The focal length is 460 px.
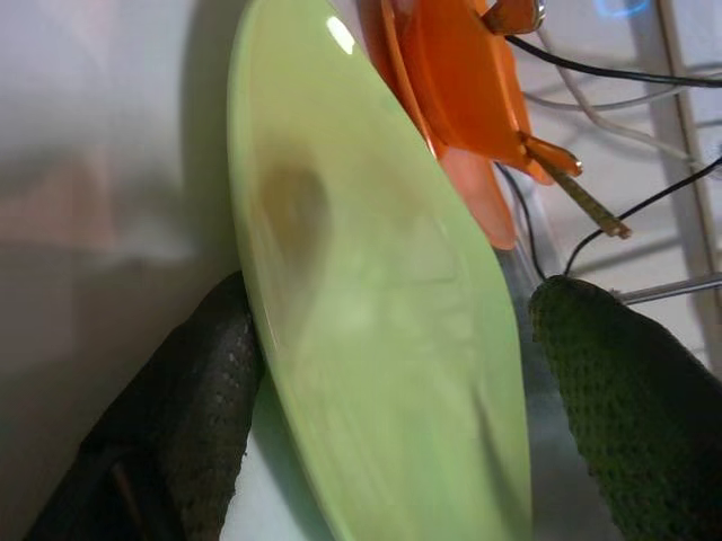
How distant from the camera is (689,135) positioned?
48.5cm

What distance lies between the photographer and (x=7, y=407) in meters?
0.06

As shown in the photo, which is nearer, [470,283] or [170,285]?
[170,285]

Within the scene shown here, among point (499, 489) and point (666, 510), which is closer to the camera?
point (666, 510)

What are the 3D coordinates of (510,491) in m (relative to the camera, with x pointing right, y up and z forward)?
(0.062, -0.095, 0.193)

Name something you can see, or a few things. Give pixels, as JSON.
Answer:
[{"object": "green plate", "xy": [372, 293]}]

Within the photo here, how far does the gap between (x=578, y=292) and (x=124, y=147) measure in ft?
0.30

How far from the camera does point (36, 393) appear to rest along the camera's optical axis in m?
0.06

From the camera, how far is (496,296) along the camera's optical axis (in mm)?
266

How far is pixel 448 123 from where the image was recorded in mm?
291

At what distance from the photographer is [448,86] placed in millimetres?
276

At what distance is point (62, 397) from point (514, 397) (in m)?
0.21

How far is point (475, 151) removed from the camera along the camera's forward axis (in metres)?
0.30

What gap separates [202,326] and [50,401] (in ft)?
0.07

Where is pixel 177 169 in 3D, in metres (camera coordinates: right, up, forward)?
(-0.038, 0.021, 0.093)

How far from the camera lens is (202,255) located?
0.09 meters

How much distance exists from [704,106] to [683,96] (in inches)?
0.90

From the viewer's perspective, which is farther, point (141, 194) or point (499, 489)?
point (499, 489)
